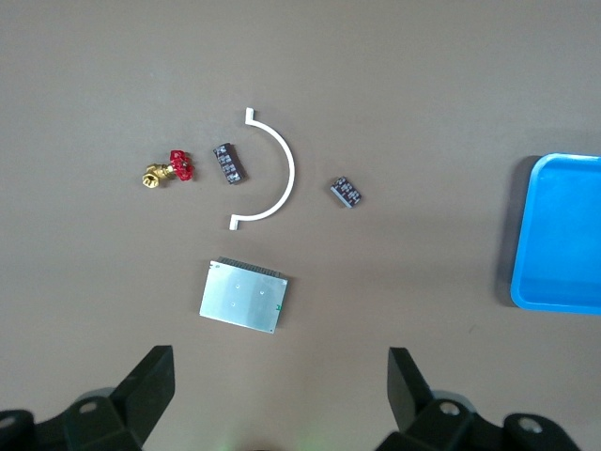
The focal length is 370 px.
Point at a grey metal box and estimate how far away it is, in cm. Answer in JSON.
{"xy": [245, 293], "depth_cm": 60.5}
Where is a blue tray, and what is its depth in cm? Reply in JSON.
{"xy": [558, 258], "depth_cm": 63.2}
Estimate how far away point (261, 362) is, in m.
0.66
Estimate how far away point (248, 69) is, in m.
0.58
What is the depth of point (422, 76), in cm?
58.4
